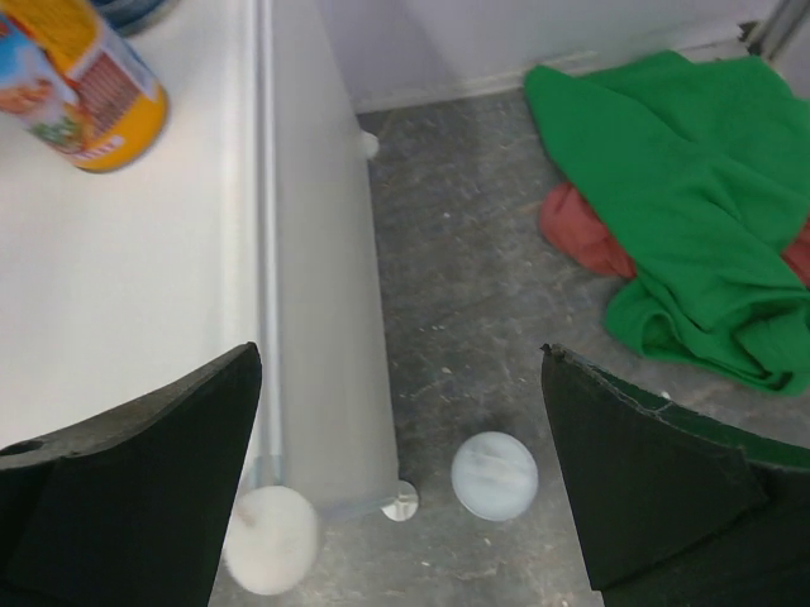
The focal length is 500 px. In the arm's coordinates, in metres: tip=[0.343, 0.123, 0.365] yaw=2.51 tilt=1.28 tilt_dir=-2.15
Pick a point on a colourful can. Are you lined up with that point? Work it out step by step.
Colourful can: at (77, 87)
Where the gripper would land if lowered straight down: (454, 451)
Gap right in the image ≈ -0.145 m
Gap up in the image ≈ 0.131 m
Image right, in the arm's axes = (cos(yaw), sin(yaw)) = (cos(2.51), sin(2.51)) = (-0.807, 0.590)
Image up, in the arm's axes = (-sin(yaw), cos(yaw)) = (-0.590, -0.807)
Move = gap right × image right + gap up × image up = -0.145 × (-0.807, 0.590) + 0.131 × (-0.590, -0.807) = (0.040, -0.191) m
Goal = tip + move = (0.343, 0.123) + (0.040, -0.191) = (0.383, -0.068) m
Length of the move = √(0.040² + (-0.191)²) = 0.195 m
Lined up (within 0.02 m)? 0.195 ≥ 0.02, so no
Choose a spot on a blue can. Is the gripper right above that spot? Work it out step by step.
Blue can: at (130, 18)
Where the gripper would land if lowered straight down: (454, 451)
Gap right in the image ≈ -0.160 m
Gap up in the image ≈ 0.215 m
Image right, in the arm's axes = (cos(yaw), sin(yaw)) = (cos(2.51), sin(2.51)) = (-0.807, 0.590)
Image up, in the arm's axes = (-sin(yaw), cos(yaw)) = (-0.590, -0.807)
Move = gap right × image right + gap up × image up = -0.160 × (-0.807, 0.590) + 0.215 × (-0.590, -0.807) = (0.002, -0.268) m
Goal = tip + move = (0.343, 0.123) + (0.002, -0.268) = (0.345, -0.145) m
Length of the move = √(0.002² + (-0.268)²) = 0.268 m
Lined up (within 0.02 m)? 0.268 ≥ 0.02, so no
